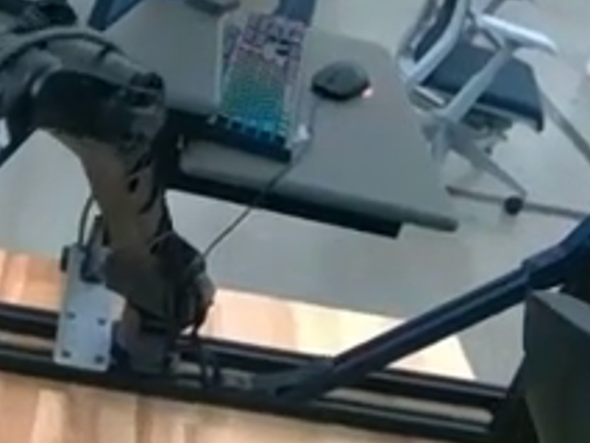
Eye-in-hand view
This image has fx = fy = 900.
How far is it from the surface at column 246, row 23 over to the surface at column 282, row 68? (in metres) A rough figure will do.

approximately 0.15 m

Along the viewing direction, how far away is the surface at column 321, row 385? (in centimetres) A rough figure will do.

approximately 85 cm

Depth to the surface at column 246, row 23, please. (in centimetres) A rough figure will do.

approximately 143 cm

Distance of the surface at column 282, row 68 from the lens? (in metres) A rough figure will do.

approximately 1.33 m

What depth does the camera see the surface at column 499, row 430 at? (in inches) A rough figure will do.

approximately 36 in

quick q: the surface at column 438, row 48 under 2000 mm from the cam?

no

